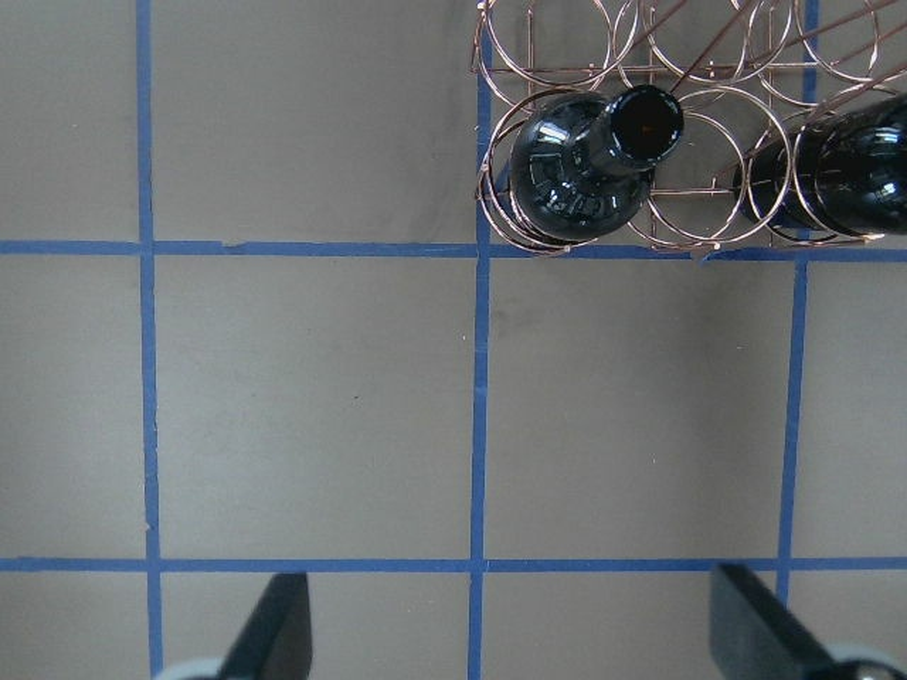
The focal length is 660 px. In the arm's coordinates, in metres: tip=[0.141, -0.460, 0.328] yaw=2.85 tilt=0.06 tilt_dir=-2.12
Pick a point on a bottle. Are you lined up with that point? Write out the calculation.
Bottle: pixel (587, 152)
Spot straight below the gripper: (467, 404)
Offset right in the picture ≈ 0.045 m
Offset up in the picture ≈ 0.132 m
Picture right, in the arm's axes = (cos(yaw), sin(yaw)) = (cos(2.85), sin(2.85)) = (-0.958, 0.287)
Picture up, in the arm's axes = (-sin(yaw), cos(yaw)) = (-0.287, -0.958)
Move = offset right · picture right + offset up · picture up = 0.045 · (-0.958, 0.287) + 0.132 · (-0.287, -0.958) = (-0.081, -0.114) m
New position = tip + move = (0.141, -0.460) + (-0.081, -0.114) = (0.060, -0.574) m
Distance to move = √((-0.081)² + (-0.114)²) = 0.140 m
Lined up (within 0.02 m)? 0.140 ≥ 0.02, so no
